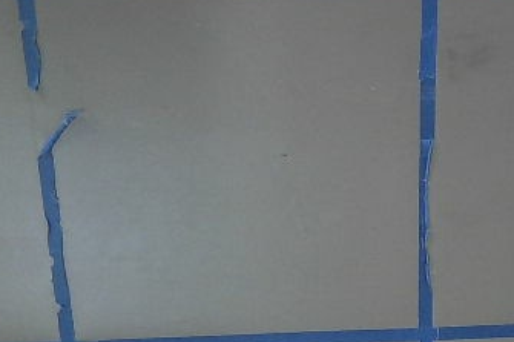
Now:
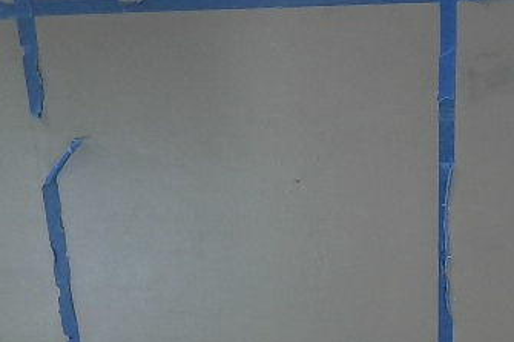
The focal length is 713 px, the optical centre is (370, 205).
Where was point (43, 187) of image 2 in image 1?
[39, 159]
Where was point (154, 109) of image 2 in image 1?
[147, 84]
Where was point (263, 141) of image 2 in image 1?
[251, 116]
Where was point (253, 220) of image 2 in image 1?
[242, 192]
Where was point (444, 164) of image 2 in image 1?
[424, 141]
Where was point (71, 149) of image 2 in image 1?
[66, 121]
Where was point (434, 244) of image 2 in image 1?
[415, 218]
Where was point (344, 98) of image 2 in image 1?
[330, 76]
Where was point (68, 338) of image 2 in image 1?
[60, 306]
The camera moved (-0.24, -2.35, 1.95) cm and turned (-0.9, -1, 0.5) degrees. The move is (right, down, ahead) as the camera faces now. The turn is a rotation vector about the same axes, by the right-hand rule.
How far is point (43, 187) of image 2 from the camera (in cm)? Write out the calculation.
Same point in image 1: (39, 159)
Lens distortion: small
Corrected for the turn = (39, 159) rotated by (0.9, 1, -0.5) degrees = (53, 151)
Shift in y = 151 − 187 = -36 px
Pixels from centre = 151 − 205 = -54 px
Depth = (focal length × move down − pixels from centre × move ahead) / shift = (713 × (-2.35) − (-54) × 1.95) / (-36) = (-1675.55 − (-105.3)) / (-36) = -1570.25 / (-36) = 43.6 cm
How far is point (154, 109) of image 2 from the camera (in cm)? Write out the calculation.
Same point in image 1: (147, 84)
Lens distortion: small
Corrected for the turn = (147, 84) rotated by (0.9, 1, -0.5) degrees = (159, 75)
Shift in y = 75 − 109 = -34 px
Pixels from centre = 75 − 205 = -130 px
Depth = (focal length × move down − pixels from centre × move ahead) / shift = (713 × (-2.35) − (-130) × 1.95) / (-34) = (-1675.55 − (-253.5)) / (-34) = -1422.05 / (-34) = 41.8 cm
